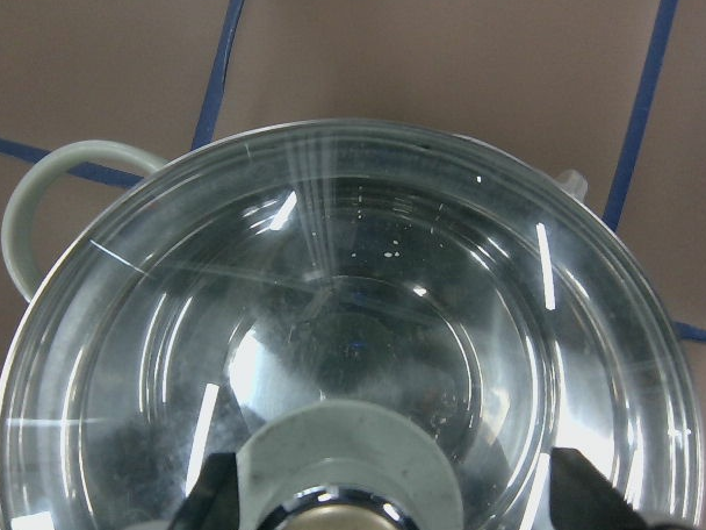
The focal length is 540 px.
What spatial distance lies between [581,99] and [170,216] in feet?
0.792

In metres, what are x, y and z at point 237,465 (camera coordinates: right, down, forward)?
(-0.031, 0.054, 0.145)

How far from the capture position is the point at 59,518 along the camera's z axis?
0.189 m

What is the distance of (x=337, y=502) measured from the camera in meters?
0.128

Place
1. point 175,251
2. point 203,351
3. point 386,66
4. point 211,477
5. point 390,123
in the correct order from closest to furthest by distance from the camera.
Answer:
point 211,477 < point 390,123 < point 175,251 < point 203,351 < point 386,66

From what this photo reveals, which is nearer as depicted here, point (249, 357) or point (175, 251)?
point (175, 251)

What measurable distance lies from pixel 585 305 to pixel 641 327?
20 mm

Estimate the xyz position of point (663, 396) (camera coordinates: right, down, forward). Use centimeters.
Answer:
(10.6, 4.5, 18.3)

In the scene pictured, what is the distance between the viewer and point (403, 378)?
284 mm

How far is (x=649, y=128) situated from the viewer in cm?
31.1

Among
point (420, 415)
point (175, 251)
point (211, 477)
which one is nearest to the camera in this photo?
point (211, 477)

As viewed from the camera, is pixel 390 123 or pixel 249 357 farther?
pixel 249 357

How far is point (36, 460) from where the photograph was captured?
18.4cm

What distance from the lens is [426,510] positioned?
151mm

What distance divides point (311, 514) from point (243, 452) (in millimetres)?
32

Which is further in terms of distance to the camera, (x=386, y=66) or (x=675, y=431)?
(x=386, y=66)

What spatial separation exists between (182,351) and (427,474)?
0.469 feet

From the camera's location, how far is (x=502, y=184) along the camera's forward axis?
0.182 m

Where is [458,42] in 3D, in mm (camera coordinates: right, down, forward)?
(60, -127, 309)

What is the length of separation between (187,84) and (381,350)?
188mm

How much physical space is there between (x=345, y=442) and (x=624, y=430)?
0.112 metres

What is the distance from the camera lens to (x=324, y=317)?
279mm

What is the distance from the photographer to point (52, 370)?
18.4 cm
